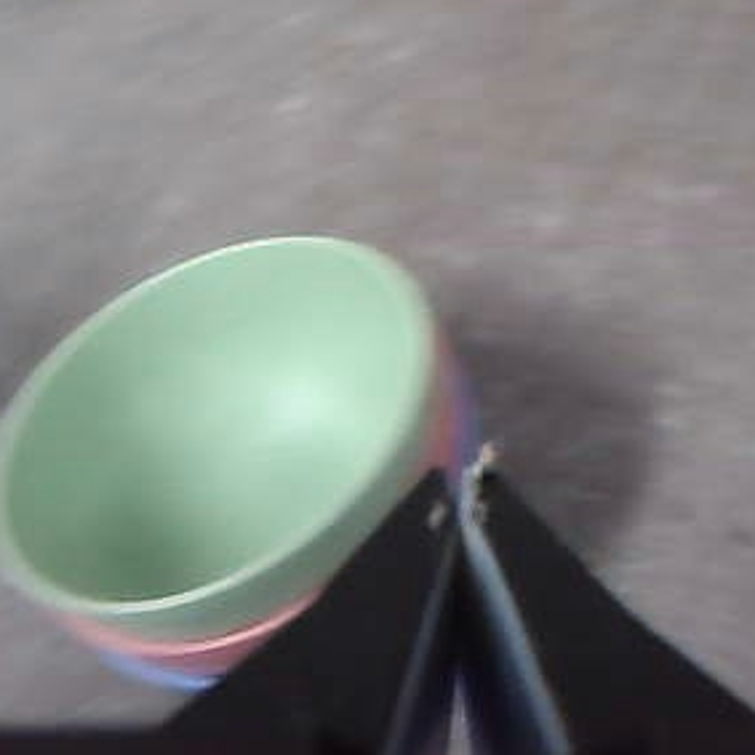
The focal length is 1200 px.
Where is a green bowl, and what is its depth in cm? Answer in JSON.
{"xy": [188, 468], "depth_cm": 45.0}
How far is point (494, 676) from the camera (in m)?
0.103
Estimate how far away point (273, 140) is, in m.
0.651
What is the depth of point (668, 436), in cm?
45.0
